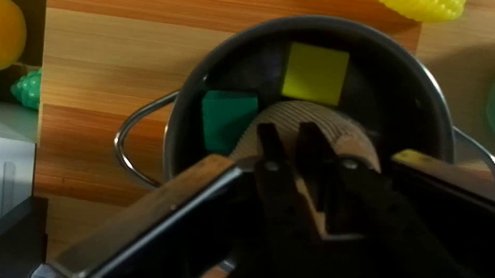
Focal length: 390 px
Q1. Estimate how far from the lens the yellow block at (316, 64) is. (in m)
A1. 0.193m

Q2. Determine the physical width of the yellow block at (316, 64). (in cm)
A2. 2.9cm

